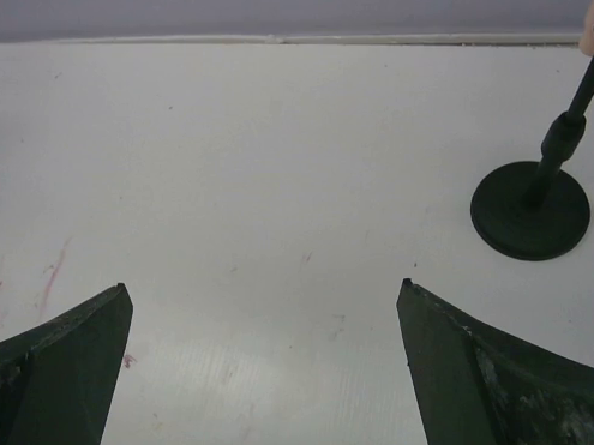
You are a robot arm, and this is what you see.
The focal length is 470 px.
From the lens, the spot at (101, 300) is about 5.0 inches away.
Out of the spot at (183, 432) and the spot at (339, 12), the one further from the camera is the spot at (339, 12).
The z-distance from the camera to the spot at (569, 356) is 16.7 inches.
